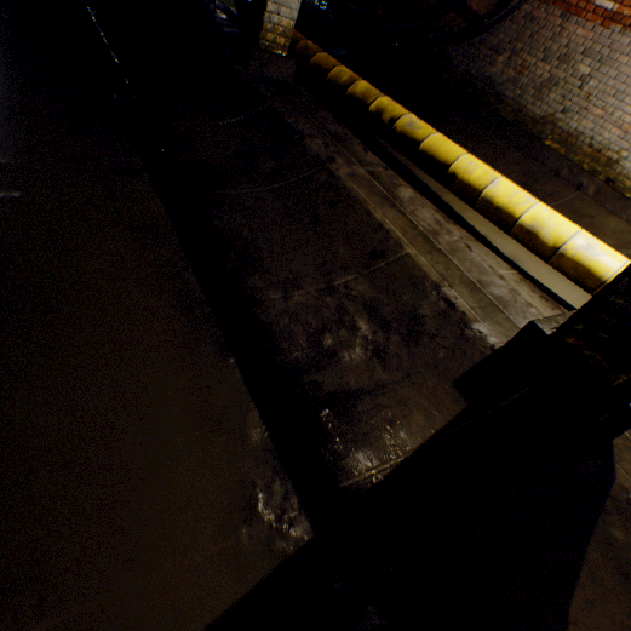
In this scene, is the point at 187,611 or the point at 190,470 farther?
the point at 190,470

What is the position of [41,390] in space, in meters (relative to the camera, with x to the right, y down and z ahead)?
(-1.29, 0.36, 1.76)

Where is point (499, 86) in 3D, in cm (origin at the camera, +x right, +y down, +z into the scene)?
(338, -421, 751)

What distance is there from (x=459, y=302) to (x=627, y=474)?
1292 mm

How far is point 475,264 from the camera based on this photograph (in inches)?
126

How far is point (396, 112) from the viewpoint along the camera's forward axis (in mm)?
4981

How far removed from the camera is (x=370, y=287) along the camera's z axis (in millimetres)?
2806

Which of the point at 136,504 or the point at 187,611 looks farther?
the point at 136,504

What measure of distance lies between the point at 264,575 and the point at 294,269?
1.91 m

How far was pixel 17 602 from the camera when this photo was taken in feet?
4.05

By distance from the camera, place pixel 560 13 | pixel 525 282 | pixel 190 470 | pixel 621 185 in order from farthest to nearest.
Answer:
1. pixel 560 13
2. pixel 621 185
3. pixel 525 282
4. pixel 190 470

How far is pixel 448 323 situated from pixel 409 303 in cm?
29

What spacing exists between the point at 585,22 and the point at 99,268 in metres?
7.94

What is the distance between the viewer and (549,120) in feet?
22.6

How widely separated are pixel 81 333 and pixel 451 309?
7.41 ft

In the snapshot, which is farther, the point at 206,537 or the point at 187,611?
the point at 206,537

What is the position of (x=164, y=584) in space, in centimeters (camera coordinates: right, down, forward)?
(-58, 103, 141)

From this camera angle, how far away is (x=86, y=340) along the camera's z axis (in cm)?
202

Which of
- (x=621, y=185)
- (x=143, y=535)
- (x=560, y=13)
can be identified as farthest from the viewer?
(x=560, y=13)

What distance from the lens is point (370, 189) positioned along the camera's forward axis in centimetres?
355

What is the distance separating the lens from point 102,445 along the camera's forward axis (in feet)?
5.52

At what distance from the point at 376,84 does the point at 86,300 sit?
27.6ft

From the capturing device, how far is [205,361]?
86.6 inches
